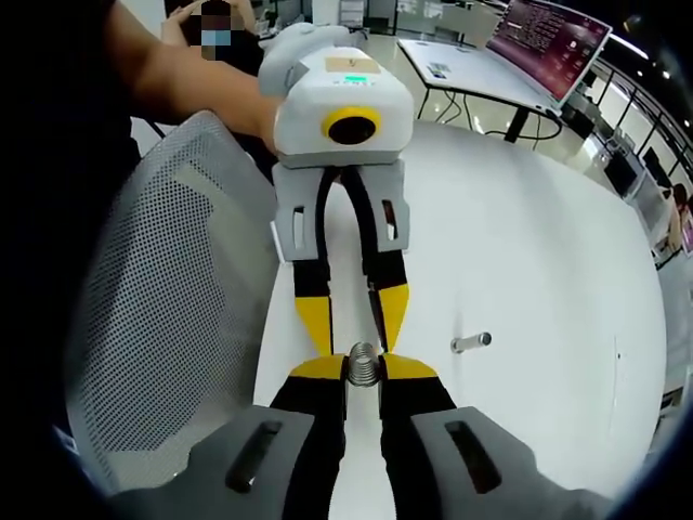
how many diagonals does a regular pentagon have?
a regular pentagon has five diagonals.
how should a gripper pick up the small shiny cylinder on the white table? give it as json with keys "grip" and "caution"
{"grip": "close the jaws gently around its sides", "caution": "it's smooth and round, so it could slip or roll"}
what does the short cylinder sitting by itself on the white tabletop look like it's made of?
shiny metal
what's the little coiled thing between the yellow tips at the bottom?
a spring
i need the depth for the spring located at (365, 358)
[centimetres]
11
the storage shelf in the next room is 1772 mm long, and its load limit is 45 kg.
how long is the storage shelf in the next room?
the storage shelf is 1772 mm long.
